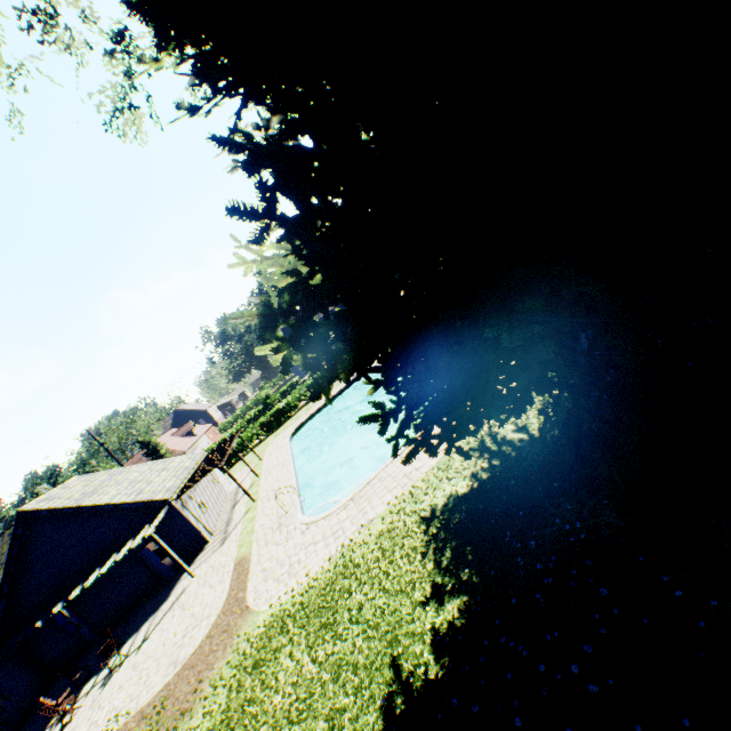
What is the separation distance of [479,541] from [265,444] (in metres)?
31.0

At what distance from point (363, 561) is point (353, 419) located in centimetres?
2419

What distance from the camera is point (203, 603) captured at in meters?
14.5

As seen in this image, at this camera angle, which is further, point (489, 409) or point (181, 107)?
point (181, 107)

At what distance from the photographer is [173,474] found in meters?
24.1

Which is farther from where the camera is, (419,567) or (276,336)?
(419,567)

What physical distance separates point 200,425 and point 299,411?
49519mm

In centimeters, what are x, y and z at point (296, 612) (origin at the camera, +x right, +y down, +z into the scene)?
(-190, 681, 1007)

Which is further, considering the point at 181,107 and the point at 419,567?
the point at 419,567

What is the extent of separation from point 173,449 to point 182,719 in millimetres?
54408

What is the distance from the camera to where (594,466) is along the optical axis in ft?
24.6

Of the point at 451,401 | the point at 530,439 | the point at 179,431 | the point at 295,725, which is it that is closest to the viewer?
the point at 451,401

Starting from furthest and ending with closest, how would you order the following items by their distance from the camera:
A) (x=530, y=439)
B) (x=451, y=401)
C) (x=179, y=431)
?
(x=179, y=431) → (x=530, y=439) → (x=451, y=401)

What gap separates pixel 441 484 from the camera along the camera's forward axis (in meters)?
10.6

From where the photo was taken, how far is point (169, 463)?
1056 inches

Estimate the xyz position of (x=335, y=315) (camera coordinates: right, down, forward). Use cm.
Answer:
(-54, -89, 655)

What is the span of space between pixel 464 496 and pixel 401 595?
2799 mm

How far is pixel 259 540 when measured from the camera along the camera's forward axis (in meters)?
16.2

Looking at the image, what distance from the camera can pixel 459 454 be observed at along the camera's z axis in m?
5.63

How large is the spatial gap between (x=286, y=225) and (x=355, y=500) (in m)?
11.1

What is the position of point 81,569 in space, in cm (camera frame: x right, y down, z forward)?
(-1512, 1086, 1947)

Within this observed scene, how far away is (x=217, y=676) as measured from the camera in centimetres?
1003

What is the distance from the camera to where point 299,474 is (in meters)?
22.8
